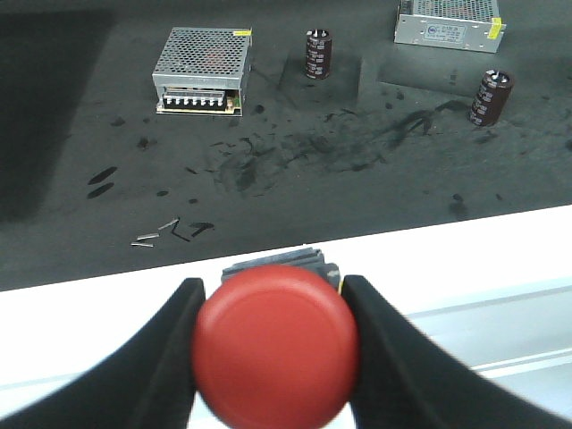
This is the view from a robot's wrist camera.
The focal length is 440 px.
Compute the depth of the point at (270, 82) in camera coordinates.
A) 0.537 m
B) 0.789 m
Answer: A)
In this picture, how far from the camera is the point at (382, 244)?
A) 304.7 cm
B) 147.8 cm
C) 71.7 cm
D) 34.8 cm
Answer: D)
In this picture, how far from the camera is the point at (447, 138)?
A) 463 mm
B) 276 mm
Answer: A)
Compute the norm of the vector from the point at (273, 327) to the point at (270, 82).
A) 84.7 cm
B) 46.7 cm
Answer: B)
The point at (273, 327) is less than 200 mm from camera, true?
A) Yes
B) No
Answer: A)
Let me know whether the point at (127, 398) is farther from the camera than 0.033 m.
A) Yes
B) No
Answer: A)
